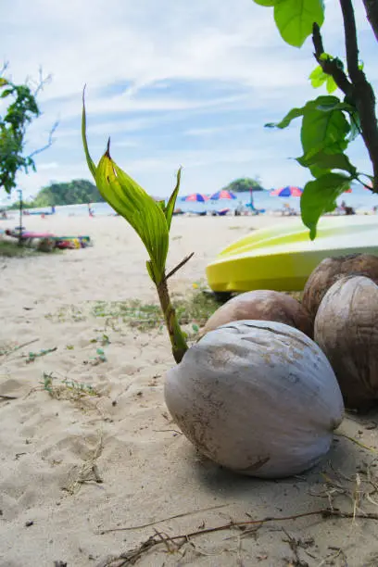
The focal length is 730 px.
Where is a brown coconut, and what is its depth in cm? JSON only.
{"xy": [261, 310], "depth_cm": 138.7}
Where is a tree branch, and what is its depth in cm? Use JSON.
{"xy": [330, 63], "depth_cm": 122.9}
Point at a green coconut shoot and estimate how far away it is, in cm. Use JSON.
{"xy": [143, 225], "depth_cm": 104.2}
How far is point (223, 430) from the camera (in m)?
1.078
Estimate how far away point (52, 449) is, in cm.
125.0
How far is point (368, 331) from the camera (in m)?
1.223
